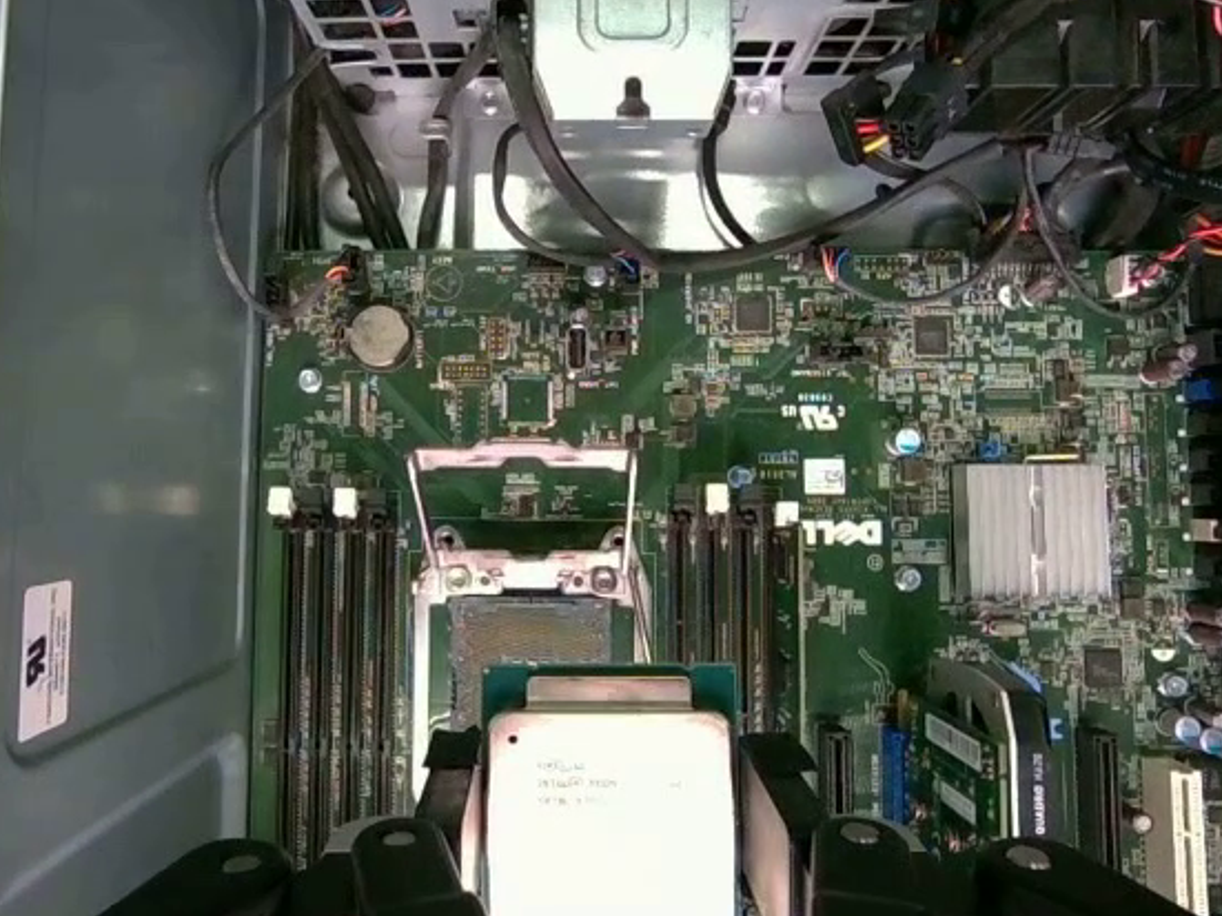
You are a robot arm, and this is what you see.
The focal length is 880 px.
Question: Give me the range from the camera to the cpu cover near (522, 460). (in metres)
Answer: 0.286 metres.

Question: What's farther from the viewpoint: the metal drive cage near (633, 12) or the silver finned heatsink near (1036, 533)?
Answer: The silver finned heatsink.

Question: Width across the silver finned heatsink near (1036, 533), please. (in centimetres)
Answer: 4.6 centimetres.

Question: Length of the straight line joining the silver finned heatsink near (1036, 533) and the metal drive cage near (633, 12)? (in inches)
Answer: 7.8 inches.

